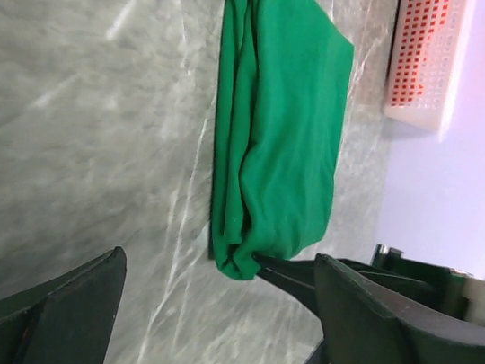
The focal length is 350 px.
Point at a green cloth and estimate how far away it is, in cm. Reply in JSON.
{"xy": [286, 60], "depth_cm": 23.8}
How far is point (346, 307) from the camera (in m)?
0.108
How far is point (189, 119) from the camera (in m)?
0.203
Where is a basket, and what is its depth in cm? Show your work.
Position in the image: (434, 27)
Opposite edges: (391, 57), (461, 68)
Size in the image = sqrt((461 - 391)^2 + (68 - 57)^2) = 71 px
Physical size: about 11.0 cm
Depth = focal length * physical size / size in the image = 350 * 11.0 / 71 = 54.2 cm
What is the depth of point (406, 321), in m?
0.079
